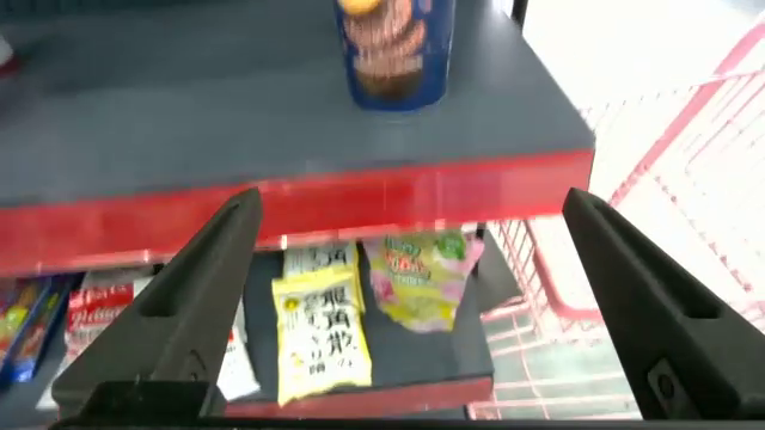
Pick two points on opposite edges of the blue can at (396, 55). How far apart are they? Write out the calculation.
Physical span ≈ 6.2 cm
Opposite edges: (344, 55), (450, 55)
Span in pixels = 450 − 344 = 106 px
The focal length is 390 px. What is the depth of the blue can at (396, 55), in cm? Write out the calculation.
Depth = focal length × physical span / span in pixels = 390 × 6.2 / 106 = 22.8 cm
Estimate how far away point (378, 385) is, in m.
0.450
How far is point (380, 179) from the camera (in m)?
0.219
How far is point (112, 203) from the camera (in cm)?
22.7
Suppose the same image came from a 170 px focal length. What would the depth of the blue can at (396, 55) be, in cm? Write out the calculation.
Depth = focal length × physical span / span in pixels = 170 × 6.2 / 106 = 9.9 cm
